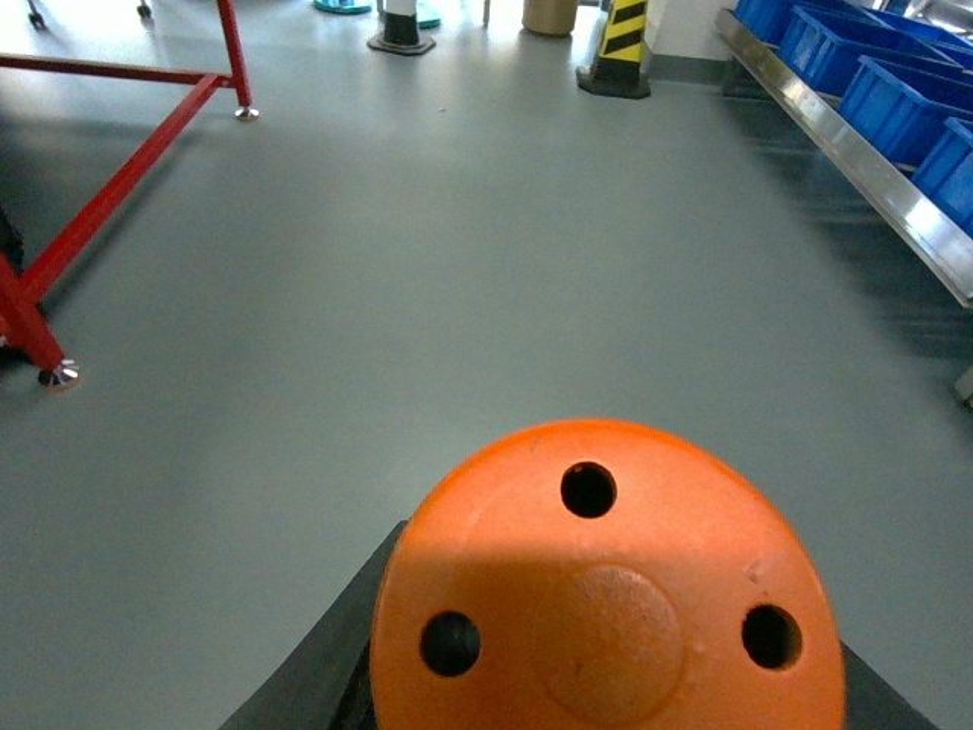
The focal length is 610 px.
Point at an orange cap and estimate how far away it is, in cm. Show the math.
Position in the image: (608, 595)
Opposite edges: (383, 574), (818, 574)
Span in pixels = 818 − 383 = 435 px
Actual span ≈ 5.0 cm
Distance from the camera = focal length × actual span / span in pixels = 610 × 5.0 / 435 = 7.0 cm
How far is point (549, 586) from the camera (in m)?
0.068
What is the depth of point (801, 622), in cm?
6.7
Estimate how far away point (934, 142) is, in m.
1.658
